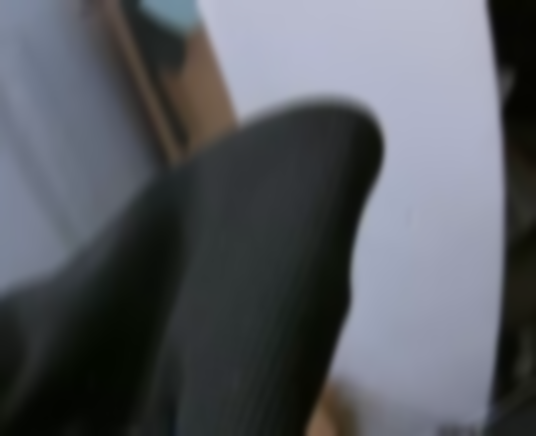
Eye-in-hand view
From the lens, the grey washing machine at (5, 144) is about 62 cm away.
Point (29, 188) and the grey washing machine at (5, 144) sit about 8 cm from each other.
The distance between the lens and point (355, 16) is 38 cm.
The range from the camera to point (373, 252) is 50 cm.
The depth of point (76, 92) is 73 cm.
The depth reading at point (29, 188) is 66 cm.
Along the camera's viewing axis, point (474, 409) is 59 cm out.
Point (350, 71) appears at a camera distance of 41 cm.
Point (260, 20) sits 40 cm from the camera.
